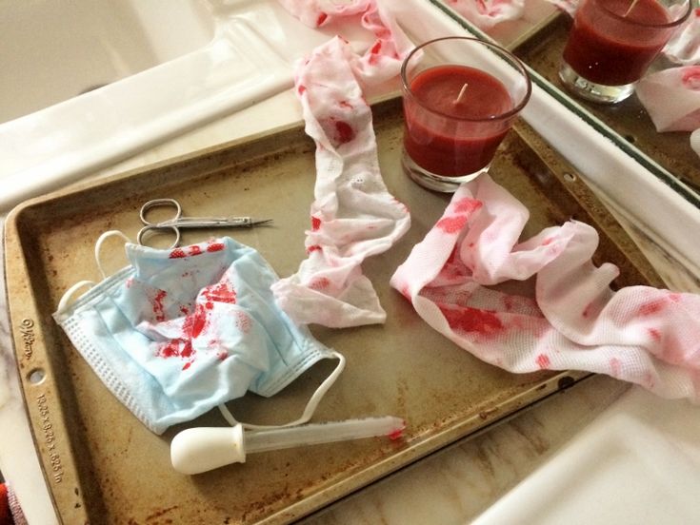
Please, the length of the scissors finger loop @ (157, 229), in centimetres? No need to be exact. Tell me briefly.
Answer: The estimated length of the scissors finger loop @ (157, 229) is 2 cm.
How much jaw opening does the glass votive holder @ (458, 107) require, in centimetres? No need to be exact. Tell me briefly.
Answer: To fit around the glass votive holder @ (458, 107), the fingers should spread 7 cm.
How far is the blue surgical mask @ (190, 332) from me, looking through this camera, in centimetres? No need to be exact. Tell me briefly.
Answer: The estimated depth of the blue surgical mask @ (190, 332) from the camera is 46 cm.
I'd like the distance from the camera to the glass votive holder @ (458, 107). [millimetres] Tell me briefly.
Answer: In camera coordinates, the glass votive holder @ (458, 107) has a depth of 515 mm.
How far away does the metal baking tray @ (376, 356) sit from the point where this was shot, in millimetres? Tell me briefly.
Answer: The camera is separated from the metal baking tray @ (376, 356) by 470 mm.
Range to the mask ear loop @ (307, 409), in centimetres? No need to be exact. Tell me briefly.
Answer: The camera sees the mask ear loop @ (307, 409) at a depth of 44 cm.
